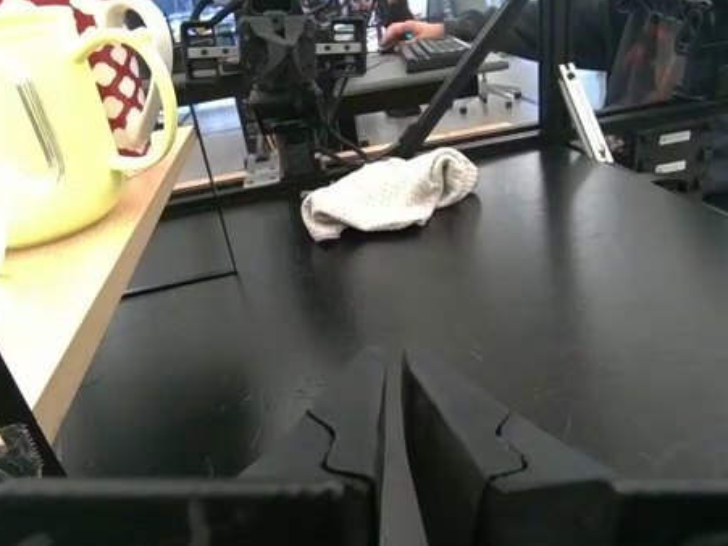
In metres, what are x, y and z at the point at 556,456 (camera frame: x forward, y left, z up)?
(0.062, -0.023, -0.022)

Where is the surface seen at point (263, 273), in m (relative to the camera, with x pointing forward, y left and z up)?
(0.506, 0.098, -0.001)

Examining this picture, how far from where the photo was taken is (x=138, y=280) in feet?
1.76

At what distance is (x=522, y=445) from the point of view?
0.07 meters

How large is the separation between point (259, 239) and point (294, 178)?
169 millimetres

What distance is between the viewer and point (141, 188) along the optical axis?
0.930 feet

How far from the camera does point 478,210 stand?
22.30 inches

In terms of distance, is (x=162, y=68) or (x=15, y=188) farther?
(x=162, y=68)

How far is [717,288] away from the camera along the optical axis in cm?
38.0

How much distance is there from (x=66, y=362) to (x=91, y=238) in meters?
0.10

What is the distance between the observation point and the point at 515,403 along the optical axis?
30.8 centimetres

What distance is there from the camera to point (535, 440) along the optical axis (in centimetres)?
6.6

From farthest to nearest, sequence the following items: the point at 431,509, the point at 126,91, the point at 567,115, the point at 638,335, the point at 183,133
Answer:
the point at 567,115 → the point at 183,133 → the point at 638,335 → the point at 126,91 → the point at 431,509

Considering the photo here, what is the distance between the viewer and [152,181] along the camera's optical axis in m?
0.30

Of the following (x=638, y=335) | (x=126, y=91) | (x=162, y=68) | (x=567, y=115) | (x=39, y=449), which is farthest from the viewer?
(x=567, y=115)

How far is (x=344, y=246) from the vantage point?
21.10 inches

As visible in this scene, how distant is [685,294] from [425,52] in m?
0.90

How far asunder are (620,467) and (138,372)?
1.075 feet

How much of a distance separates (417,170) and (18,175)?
44.7cm

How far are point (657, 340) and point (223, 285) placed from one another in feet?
1.19

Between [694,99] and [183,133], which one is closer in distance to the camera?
[183,133]

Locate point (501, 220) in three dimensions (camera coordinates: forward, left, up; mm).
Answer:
(537, -139, 53)

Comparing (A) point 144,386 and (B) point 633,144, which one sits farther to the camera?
(B) point 633,144
